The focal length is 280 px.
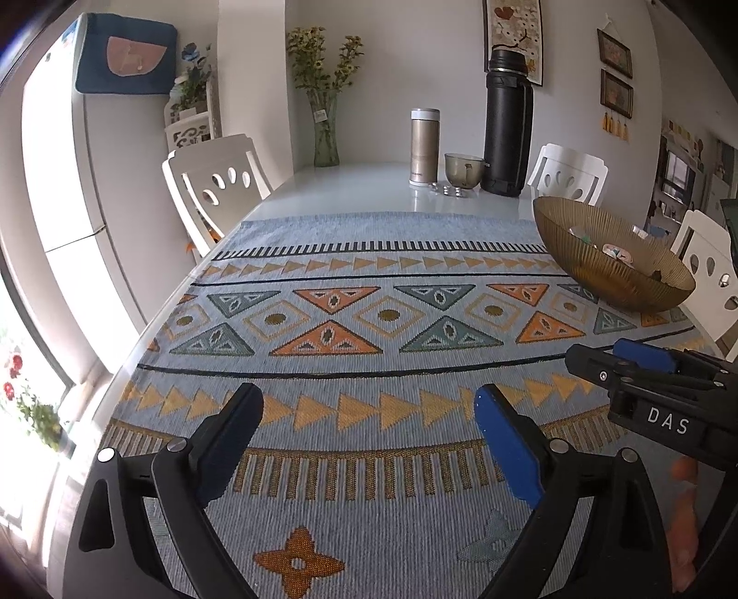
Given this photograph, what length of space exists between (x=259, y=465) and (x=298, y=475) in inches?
0.94

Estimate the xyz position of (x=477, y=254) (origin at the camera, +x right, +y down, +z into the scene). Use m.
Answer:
(0.140, -0.068, 0.334)

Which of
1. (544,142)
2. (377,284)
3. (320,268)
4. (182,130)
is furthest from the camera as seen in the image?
(544,142)

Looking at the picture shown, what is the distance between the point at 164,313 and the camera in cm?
24.6

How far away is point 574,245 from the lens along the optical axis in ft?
0.726

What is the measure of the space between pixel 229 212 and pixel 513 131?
0.713 meters

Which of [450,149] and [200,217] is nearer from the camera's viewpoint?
[200,217]

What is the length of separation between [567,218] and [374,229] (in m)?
0.307

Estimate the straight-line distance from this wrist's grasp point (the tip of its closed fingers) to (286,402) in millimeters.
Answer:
71

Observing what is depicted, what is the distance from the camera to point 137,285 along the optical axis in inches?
29.45

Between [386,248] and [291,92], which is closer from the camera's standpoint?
[386,248]

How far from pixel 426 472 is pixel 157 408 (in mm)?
189

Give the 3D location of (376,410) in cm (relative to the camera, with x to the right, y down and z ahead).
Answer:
(0.6, 6.4, 16.8)

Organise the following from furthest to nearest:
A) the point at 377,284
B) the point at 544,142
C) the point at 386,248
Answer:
the point at 544,142 > the point at 386,248 > the point at 377,284

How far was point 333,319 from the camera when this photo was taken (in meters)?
0.239

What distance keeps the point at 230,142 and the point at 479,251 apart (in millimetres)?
700

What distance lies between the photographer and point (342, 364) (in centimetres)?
19.9

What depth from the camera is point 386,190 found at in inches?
22.80

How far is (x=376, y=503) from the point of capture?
120 millimetres

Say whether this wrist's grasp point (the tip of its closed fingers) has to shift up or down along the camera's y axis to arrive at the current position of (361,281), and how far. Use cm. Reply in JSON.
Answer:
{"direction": "up", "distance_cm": 6.1}

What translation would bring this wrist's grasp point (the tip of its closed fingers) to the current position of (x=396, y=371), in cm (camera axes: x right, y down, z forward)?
(2.2, 1.0, 6.3)

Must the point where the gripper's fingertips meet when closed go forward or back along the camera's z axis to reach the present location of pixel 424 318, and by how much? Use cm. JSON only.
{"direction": "forward", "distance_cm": 10.8}

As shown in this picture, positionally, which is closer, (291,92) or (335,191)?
(335,191)

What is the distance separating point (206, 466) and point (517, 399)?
0.597 feet

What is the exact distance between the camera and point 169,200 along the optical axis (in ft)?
2.810

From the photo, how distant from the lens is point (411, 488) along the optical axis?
126 millimetres

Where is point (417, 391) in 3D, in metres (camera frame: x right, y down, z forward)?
(0.034, 0.055, 0.178)
